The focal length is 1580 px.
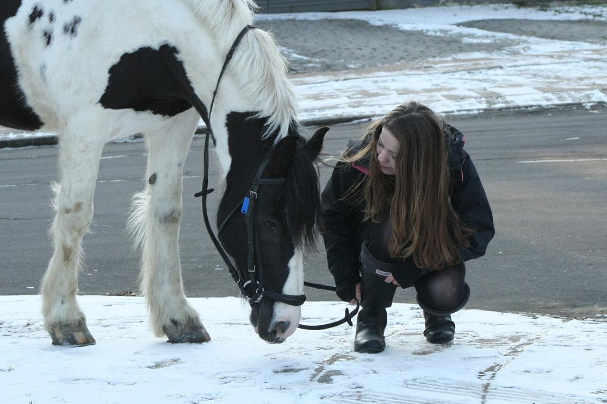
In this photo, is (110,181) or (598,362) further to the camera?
(110,181)

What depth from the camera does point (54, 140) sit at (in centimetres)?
2532

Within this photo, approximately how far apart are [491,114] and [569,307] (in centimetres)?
1672

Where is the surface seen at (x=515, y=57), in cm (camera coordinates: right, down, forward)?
(470, -321, 3511)

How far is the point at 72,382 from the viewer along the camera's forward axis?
22.0ft

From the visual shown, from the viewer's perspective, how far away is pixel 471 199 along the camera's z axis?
719 centimetres

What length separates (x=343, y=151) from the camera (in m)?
7.76

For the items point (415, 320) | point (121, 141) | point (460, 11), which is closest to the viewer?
point (415, 320)

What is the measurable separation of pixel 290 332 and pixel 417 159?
963 mm

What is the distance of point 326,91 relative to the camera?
98.6ft

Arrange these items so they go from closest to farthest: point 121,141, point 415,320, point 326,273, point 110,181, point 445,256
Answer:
1. point 445,256
2. point 415,320
3. point 326,273
4. point 110,181
5. point 121,141

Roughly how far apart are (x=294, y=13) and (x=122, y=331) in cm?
3807

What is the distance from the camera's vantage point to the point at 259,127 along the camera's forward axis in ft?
22.0

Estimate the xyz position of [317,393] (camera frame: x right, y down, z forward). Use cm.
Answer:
(6, 77, 632)

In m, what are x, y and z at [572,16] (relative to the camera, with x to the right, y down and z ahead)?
(7.44, -5.14, 43.75)

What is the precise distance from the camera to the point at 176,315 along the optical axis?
787 cm

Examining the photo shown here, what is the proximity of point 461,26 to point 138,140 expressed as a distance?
63.0ft

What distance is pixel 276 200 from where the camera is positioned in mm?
6539

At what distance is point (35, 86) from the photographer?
7527 mm

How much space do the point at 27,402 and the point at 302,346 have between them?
5.83ft

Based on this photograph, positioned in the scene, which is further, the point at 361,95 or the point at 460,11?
the point at 460,11

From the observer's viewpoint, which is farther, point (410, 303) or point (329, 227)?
point (410, 303)

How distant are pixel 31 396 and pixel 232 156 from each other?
1338 millimetres
